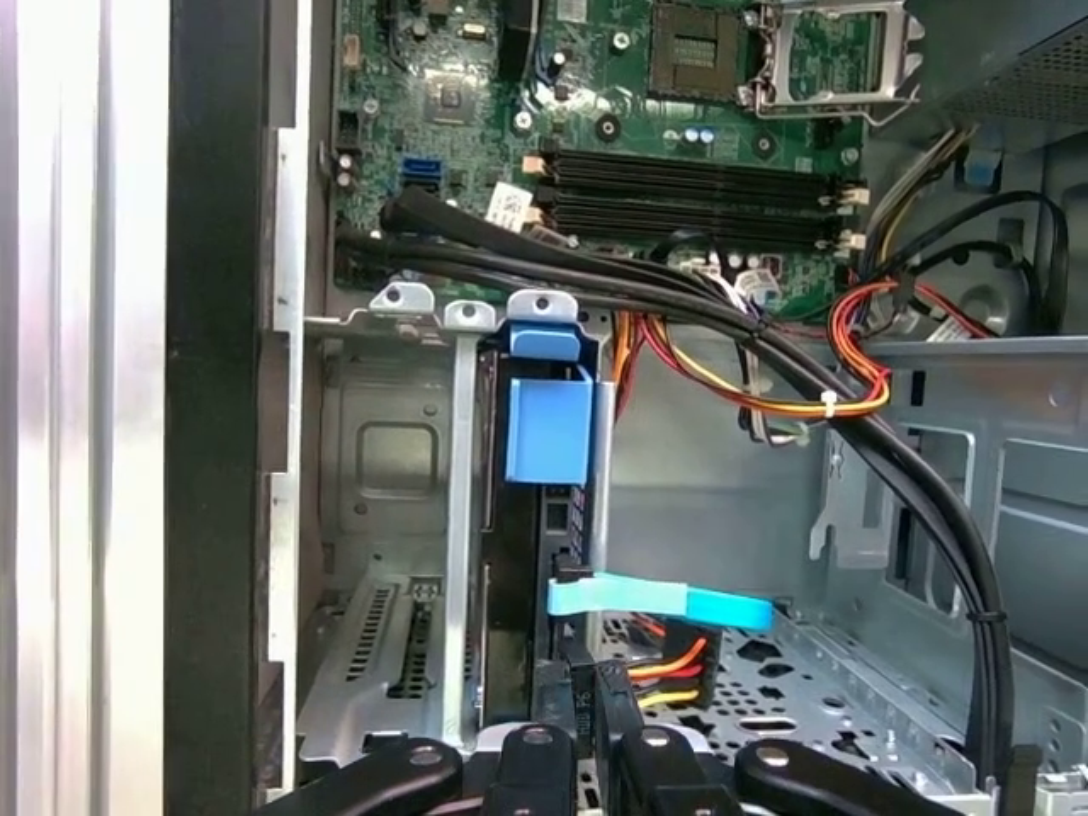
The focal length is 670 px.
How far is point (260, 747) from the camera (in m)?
0.15
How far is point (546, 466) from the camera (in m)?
0.17
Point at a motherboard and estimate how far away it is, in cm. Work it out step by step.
Pixel: (599, 106)
Edge pixels: (336, 70), (857, 176)
Size in pixels = √((857 − 336)² + (176 − 70)²) = 532 px
Actual size ≈ 24.5 cm
Distance from the camera = focal length × actual size / size in pixels = 670 × 24.5 / 532 = 30.9 cm
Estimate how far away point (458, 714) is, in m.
0.18
